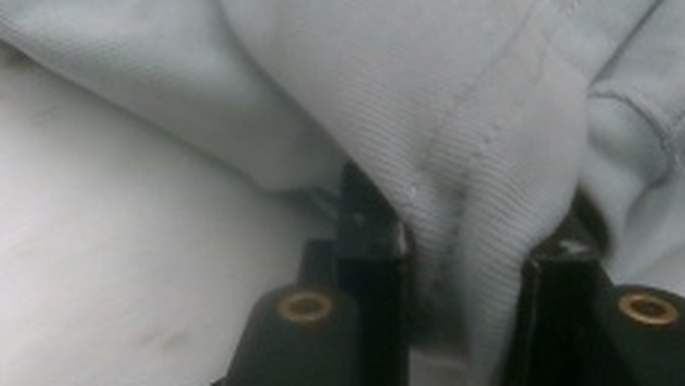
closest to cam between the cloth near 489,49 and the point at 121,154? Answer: cloth near 489,49
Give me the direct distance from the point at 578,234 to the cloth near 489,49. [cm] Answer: 2.6
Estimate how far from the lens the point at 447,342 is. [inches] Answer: 3.3
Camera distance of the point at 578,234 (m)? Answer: 0.080
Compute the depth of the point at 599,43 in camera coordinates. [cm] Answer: 9.3
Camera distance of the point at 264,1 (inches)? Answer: 3.5
